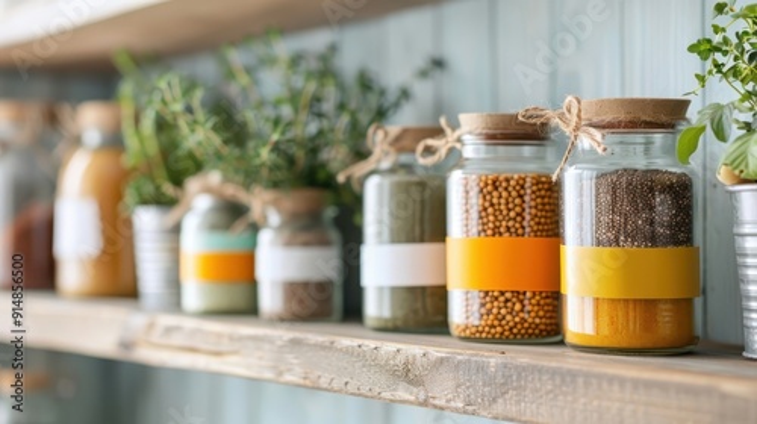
What distance is there between the cork lid at <633, 112> and the galvanized metal container at <156, 259> (cm)?

46.6 cm

Judging from the image, how far is the blurred jar in background at <94, 209> from the glass jar at <629, 232> (cm)?

58.4 cm

distance from camera to the glass jar at <629, 232> (cm)?

97.3 cm

Which of these is closer to the viewer: the galvanized metal container at <156, 259> or the cork lid at <633, 112>?

the cork lid

Based on this photo, what's the distance between the mustard seed in jar at <504, 235> and the spot at <236, 177> (cm)?

27.4 cm

